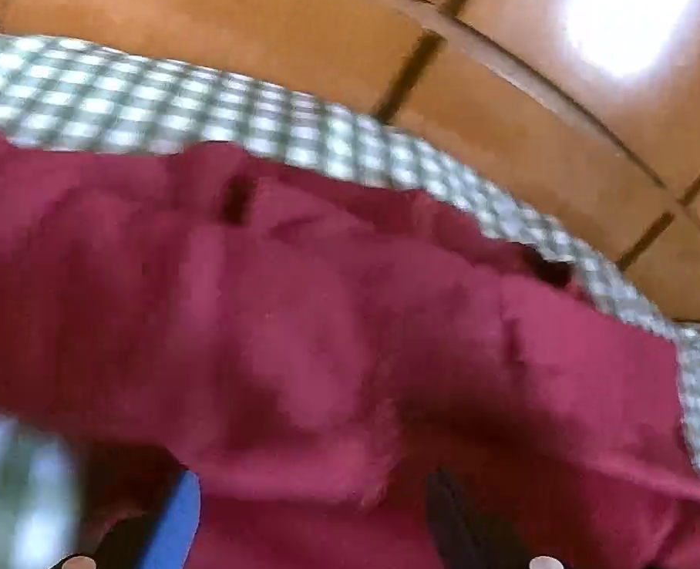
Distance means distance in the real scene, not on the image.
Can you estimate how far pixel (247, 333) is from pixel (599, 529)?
209 mm
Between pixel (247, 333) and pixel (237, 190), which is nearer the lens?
pixel (247, 333)
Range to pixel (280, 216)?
236 mm
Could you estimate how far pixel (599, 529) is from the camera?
207 mm
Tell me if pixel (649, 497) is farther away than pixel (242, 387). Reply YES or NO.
YES
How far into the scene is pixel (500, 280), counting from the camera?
268 mm
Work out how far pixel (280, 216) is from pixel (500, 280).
130 mm
